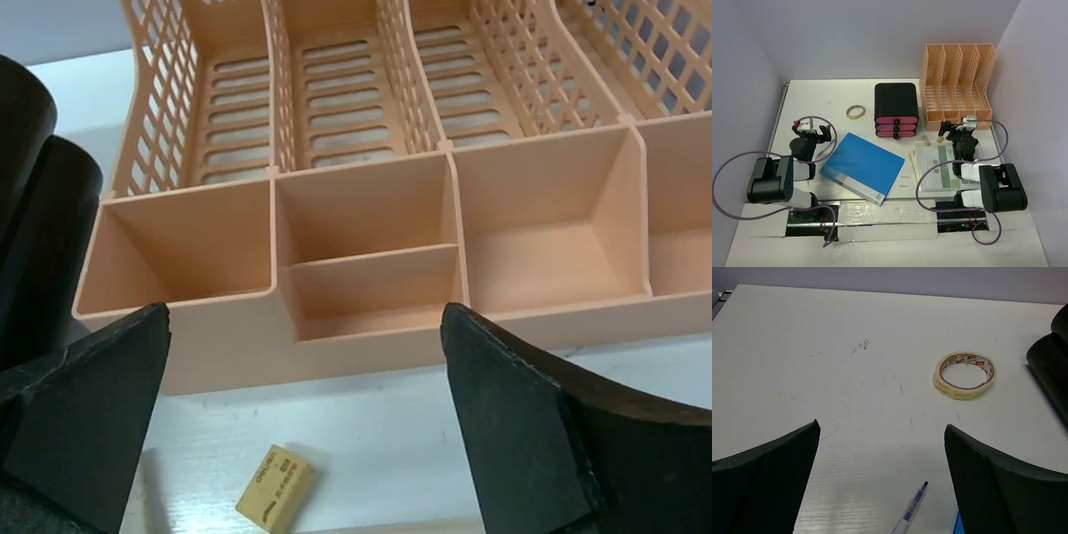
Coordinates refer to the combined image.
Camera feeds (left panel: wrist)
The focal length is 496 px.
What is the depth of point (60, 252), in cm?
28.8
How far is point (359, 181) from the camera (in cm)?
23.0
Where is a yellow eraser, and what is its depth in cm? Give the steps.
Location: (275, 490)
Edges: (253, 476), (303, 505)
Size in pixels = √((303 − 253)² + (505 − 476)²) = 58 px
Physical size ≈ 2.5 cm
Distance = focal length × physical size / size in pixels = 496 × 2.5 / 58 = 21.4 cm
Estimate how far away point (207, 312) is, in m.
0.20
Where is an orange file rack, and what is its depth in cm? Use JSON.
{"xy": [360, 268], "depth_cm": 22.9}
